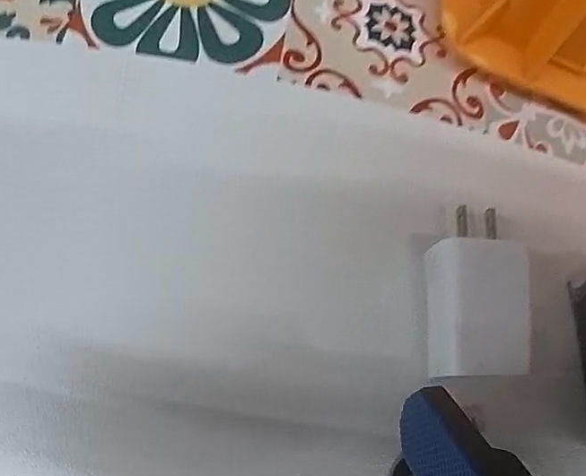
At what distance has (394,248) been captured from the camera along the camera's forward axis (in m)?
0.202

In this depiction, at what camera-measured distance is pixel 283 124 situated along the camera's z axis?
0.688 feet

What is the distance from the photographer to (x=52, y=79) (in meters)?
0.201

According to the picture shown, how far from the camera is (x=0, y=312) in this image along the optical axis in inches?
6.74

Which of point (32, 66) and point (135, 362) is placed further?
point (32, 66)

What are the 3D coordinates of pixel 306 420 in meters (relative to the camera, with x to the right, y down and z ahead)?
(0.006, 0.061, 0.179)

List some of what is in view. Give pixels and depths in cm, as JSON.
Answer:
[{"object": "table", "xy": [6, 256], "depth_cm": 17.7}]

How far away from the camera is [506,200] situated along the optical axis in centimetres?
21.7

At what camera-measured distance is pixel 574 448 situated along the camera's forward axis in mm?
191

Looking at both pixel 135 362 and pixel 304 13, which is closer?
pixel 135 362

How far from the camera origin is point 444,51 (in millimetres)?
235

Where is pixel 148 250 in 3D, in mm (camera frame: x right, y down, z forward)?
(-50, 4, 187)

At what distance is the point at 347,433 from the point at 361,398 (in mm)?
13

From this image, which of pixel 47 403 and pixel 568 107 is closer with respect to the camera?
pixel 47 403

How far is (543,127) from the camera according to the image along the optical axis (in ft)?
0.761

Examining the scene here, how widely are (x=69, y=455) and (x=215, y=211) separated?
0.099m

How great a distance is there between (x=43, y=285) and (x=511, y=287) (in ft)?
0.533

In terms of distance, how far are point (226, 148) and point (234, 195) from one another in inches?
0.76
